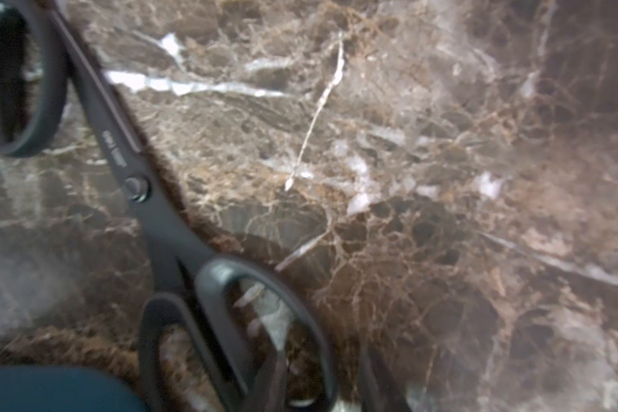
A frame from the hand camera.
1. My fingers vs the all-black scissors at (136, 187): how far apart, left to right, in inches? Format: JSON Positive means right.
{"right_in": -2.7}
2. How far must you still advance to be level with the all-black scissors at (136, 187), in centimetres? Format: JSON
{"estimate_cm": 3.2}
